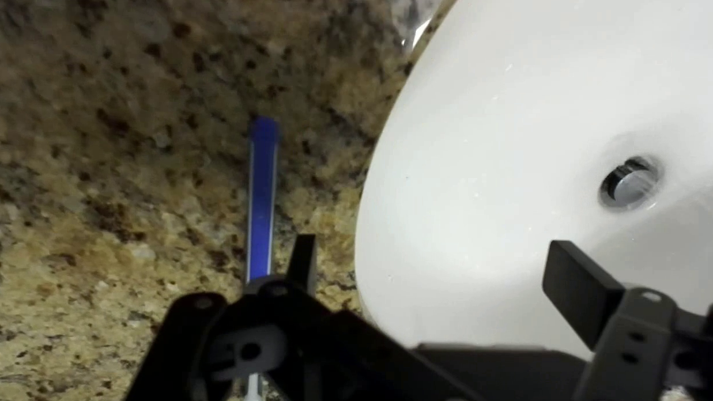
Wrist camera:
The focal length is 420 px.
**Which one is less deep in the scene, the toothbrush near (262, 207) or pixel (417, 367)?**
Pixel (417, 367), it seems.

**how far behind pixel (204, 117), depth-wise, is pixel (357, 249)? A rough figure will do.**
Looks like 47 millimeters.

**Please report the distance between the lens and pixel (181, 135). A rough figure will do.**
168 millimeters or so.

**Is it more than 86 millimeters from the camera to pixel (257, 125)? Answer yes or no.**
Yes.

